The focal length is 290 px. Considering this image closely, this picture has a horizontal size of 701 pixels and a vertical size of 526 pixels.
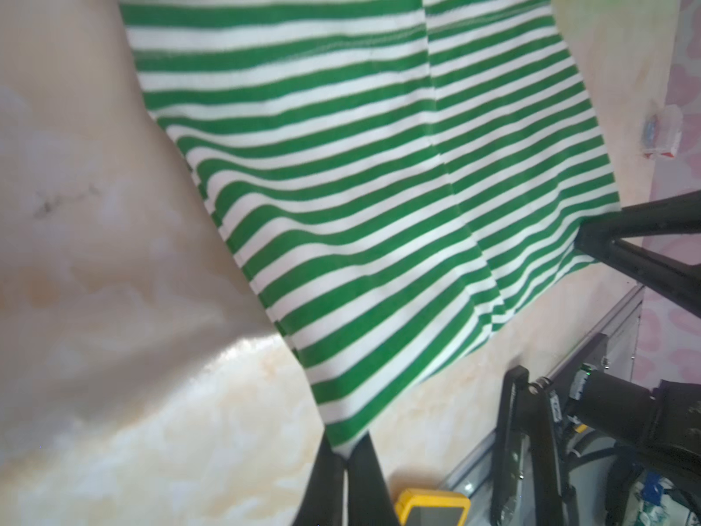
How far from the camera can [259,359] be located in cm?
12.9

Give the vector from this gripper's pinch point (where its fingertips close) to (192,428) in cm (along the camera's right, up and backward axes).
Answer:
(-6.1, -1.1, -2.3)

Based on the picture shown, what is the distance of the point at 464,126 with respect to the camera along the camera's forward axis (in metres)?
0.141

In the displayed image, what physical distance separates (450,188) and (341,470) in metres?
0.113

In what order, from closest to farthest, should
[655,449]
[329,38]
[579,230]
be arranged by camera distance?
1. [329,38]
2. [579,230]
3. [655,449]

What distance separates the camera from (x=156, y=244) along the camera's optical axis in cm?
10.0

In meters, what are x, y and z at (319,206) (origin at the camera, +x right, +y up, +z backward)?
(-0.012, 0.020, -0.109)

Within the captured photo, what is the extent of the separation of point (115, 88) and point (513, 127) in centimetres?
16.8

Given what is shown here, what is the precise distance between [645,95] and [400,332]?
19.02 inches

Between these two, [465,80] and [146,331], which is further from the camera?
[465,80]

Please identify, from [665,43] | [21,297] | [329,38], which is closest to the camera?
[21,297]

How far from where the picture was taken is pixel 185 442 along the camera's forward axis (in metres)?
0.116

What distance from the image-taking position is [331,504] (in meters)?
0.061

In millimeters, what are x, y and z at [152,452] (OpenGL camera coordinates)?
(-75, -67, -110)

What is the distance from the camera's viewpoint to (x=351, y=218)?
0.372 ft

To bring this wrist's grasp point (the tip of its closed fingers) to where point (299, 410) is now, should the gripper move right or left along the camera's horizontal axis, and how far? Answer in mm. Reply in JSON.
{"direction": "left", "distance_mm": 23}

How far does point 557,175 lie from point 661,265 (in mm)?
66

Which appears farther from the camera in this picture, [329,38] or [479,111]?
[479,111]

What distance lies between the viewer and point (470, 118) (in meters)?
0.143

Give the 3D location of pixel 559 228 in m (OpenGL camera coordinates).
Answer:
(0.111, 0.017, -0.158)

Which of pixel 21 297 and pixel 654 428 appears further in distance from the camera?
pixel 654 428

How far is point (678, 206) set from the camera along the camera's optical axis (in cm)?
14.2

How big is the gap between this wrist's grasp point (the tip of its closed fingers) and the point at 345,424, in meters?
0.013

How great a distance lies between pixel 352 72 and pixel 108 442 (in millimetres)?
153

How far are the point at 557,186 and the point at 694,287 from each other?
0.076 metres

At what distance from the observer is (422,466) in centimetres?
21.4

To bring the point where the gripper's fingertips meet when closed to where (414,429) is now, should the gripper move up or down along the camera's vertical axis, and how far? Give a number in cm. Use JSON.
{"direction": "down", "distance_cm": 5.5}
